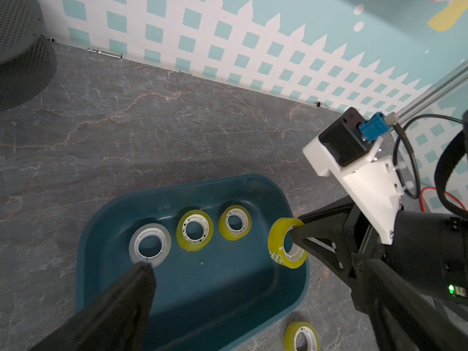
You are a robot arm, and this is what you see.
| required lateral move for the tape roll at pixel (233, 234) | left |
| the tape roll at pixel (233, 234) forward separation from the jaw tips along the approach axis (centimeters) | 17 |
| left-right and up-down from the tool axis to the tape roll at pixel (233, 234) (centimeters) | 3 to the left; 15 down |
